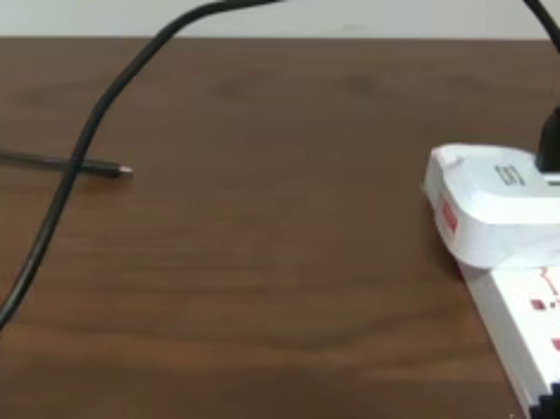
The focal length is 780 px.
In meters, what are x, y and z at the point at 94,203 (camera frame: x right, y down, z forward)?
(-0.101, -0.003, 0.408)

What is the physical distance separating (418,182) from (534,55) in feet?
0.676

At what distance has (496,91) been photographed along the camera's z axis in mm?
541

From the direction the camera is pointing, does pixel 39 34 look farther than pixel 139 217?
Yes

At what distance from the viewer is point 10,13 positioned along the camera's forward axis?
22.62 inches

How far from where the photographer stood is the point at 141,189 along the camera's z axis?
16.58 inches

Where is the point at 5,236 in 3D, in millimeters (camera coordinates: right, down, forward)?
(-140, 14, 380)

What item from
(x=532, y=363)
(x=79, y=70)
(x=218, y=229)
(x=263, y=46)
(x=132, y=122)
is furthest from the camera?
(x=263, y=46)

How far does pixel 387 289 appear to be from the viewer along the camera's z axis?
14.55 inches

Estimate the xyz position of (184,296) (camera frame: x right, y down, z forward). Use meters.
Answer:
(-0.045, 0.040, 0.356)

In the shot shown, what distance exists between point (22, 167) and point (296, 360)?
0.671 ft

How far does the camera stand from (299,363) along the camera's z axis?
0.328 metres

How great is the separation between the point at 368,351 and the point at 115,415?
10.9cm

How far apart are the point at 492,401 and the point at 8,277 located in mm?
215

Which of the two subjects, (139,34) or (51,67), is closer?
(51,67)

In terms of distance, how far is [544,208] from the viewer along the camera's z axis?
0.356 metres

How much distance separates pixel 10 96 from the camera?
0.502 meters

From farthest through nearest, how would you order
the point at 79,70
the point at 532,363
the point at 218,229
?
1. the point at 79,70
2. the point at 218,229
3. the point at 532,363

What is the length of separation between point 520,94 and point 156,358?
0.330 metres

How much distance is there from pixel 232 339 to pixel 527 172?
0.502ft

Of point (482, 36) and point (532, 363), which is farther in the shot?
point (482, 36)

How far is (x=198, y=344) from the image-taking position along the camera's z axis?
13.05 inches

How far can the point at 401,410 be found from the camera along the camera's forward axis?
0.313 metres
